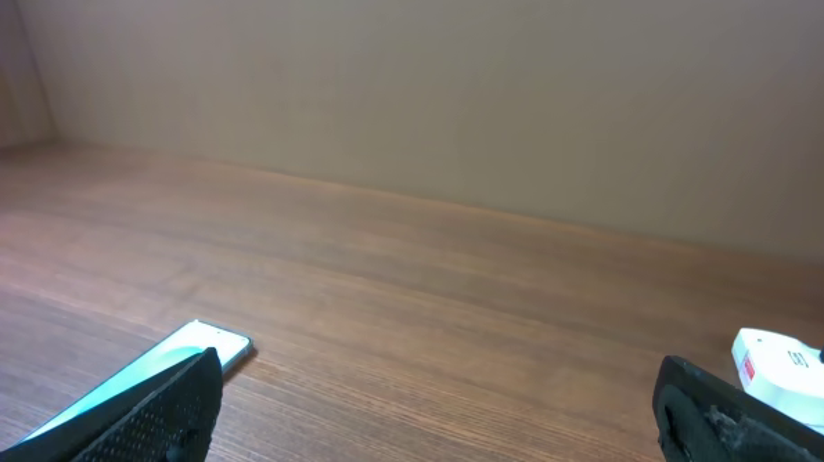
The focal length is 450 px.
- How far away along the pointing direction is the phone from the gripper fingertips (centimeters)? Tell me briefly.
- Along the tool axis, the phone sits beyond the tool tip by 22.0 centimetres.
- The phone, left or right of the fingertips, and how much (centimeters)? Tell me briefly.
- To line the gripper up with the phone, it needs to move 20.0 centimetres left.
